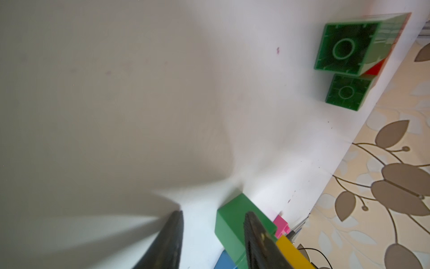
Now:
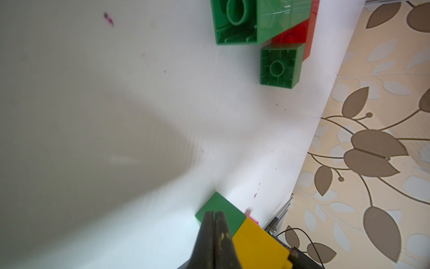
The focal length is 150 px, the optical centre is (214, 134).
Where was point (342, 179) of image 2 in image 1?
[367, 209]
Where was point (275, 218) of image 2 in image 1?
[292, 231]
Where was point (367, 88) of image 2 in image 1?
[407, 121]
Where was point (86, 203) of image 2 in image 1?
[224, 165]
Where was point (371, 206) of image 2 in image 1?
[395, 243]
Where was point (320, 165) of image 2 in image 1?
[344, 189]
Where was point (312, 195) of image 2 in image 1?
[331, 218]
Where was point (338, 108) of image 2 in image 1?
[372, 136]
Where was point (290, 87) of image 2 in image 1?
[356, 109]
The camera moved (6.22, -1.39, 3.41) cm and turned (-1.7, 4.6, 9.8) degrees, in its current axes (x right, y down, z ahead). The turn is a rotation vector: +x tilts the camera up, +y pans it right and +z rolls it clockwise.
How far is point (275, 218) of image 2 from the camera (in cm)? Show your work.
Same point in image 1: (292, 231)
Lens distortion: small, but non-square pixels can throw off triangulation
Depth ≈ 47.0 cm
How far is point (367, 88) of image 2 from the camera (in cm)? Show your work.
Same point in image 1: (407, 121)
Lens distortion: small
With the camera's turn undone = (407, 121) rotated by (1.7, -4.6, -9.8) degrees = (374, 89)
Shift in x = 374 − 367 = 7 px, too small to triangulate
Depth ≈ 51.2 cm
